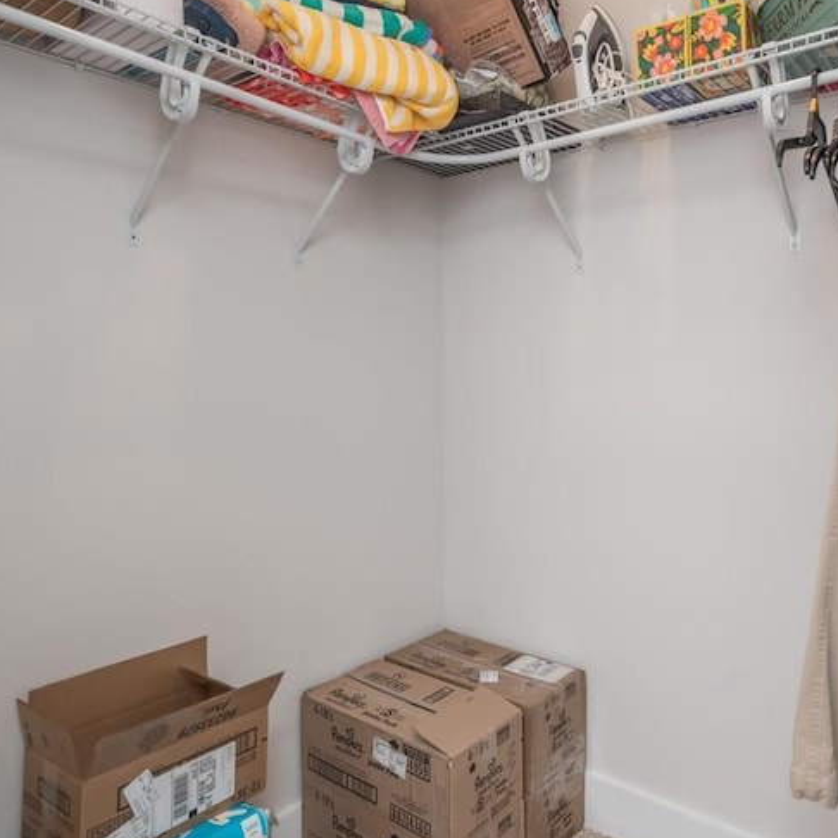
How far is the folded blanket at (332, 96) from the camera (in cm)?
150.8
